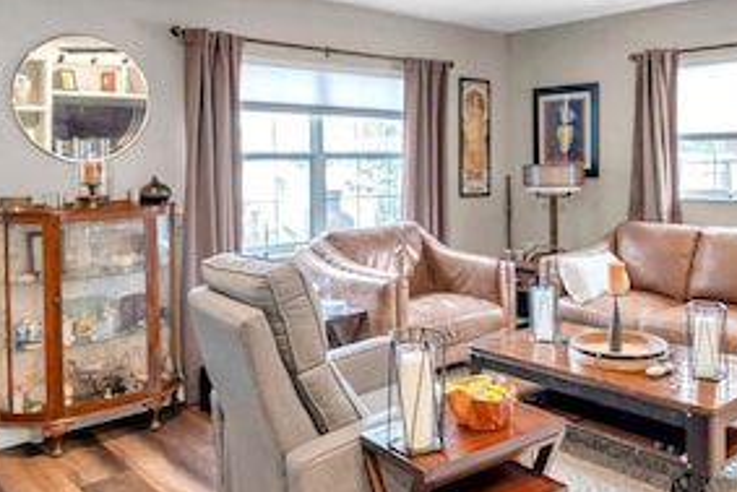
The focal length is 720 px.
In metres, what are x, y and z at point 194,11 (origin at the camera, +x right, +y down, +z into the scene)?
(-1.03, -1.42, 4.30)

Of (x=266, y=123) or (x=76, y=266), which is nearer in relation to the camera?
(x=76, y=266)

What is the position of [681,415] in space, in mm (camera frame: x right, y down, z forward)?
(1191, 628, 2726)

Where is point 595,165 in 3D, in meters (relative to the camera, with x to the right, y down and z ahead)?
(1.80, -0.65, 5.52)

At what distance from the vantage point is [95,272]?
3.93 metres

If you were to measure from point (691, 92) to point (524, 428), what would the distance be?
374 centimetres

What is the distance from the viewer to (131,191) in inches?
165

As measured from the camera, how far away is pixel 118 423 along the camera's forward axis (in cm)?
417

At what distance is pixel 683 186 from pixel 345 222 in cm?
245

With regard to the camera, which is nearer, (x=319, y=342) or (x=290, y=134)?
(x=319, y=342)

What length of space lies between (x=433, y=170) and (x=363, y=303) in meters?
1.75

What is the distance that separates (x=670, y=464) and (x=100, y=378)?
2.81m

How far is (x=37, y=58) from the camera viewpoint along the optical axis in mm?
3814

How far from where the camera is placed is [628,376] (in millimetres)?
3014

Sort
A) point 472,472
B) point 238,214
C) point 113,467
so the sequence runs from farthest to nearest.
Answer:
point 238,214
point 113,467
point 472,472

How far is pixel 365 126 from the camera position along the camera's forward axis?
17.5 ft

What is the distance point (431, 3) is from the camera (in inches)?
194

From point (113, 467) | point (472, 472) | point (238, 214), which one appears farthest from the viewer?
point (238, 214)

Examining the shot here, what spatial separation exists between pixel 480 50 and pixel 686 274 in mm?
2539

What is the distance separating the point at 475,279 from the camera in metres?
4.83

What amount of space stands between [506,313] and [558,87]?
215 centimetres

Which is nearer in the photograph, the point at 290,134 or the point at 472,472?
the point at 472,472

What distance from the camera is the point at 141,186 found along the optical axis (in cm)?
420
